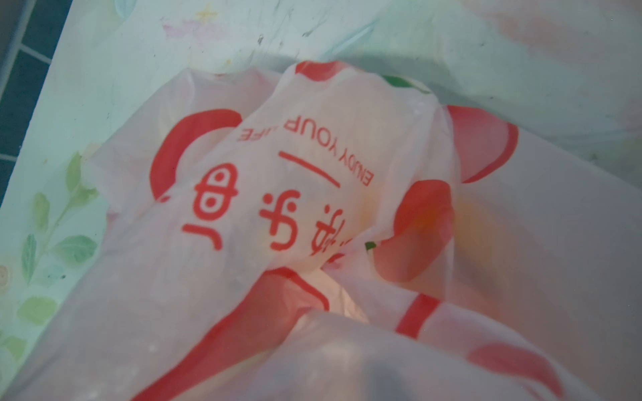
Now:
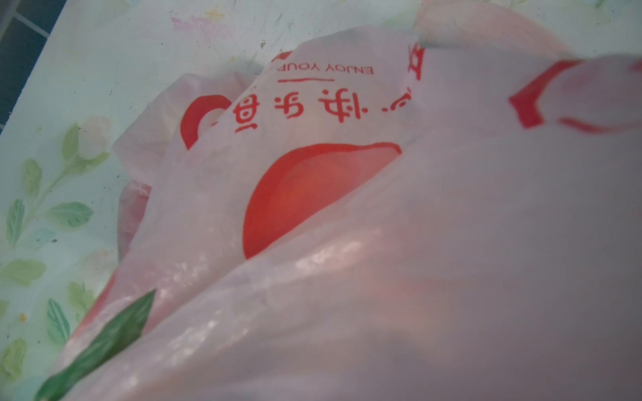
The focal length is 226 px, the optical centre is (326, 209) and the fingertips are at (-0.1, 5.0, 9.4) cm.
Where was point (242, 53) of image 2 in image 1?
[238, 54]
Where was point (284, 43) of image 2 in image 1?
[284, 35]
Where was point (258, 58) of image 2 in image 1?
[256, 57]
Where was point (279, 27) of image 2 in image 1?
[278, 17]
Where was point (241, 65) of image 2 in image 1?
[238, 67]
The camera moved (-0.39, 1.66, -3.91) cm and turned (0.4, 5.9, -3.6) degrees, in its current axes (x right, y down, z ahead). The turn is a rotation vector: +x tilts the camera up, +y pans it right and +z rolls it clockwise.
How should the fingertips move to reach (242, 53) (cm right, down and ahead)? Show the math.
In image 1: (238, 54)
Lens distortion: small
Without the rotation = (238, 54) rotated by (-0.4, -5.9, 3.6) degrees = (221, 43)
Shift in x = 221 − 242 = -21 px
Pixels from centre = 221 − 326 = -105 px
Depth = (focal length × move right − pixels from centre × move ahead) ÷ shift = (226 × (-0.39) − (-105) × (-3.91)) ÷ (-21) = (-88.14 − 410.55) ÷ (-21) = -498.69 ÷ (-21) = 23.7 cm
Right of the camera ≈ -8.9 cm
Down from the camera ≈ -15.3 cm
Offset = (right, down, depth) − fingertips = (-8.9, -15.3, 23.7) − (-0.1, 5.0, 9.4) = (-8.8, -20.3, 14.3) cm
Would closing now pinch that exact spot? no
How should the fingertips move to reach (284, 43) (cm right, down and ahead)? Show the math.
In image 1: (284, 35)
Lens distortion: small
Without the rotation = (284, 35) rotated by (-0.4, -5.9, 3.6) degrees = (271, 31)
Shift in x = 271 − 284 = -13 px
Pixels from centre = 271 − 326 = -55 px
Depth = (focal length × move right − pixels from centre × move ahead) ÷ shift = (226 × (-0.39) − (-55) × (-3.91)) ÷ (-13) = (-88.14 − 215.05) ÷ (-13) = -303.19 ÷ (-13) = 23.3 cm
Right of the camera ≈ -4.4 cm
Down from the camera ≈ -16.1 cm
Offset = (right, down, depth) − fingertips = (-4.4, -16.1, 23.3) − (-0.1, 5.0, 9.4) = (-4.3, -21.1, 13.9) cm
Would closing now pinch that exact spot? no
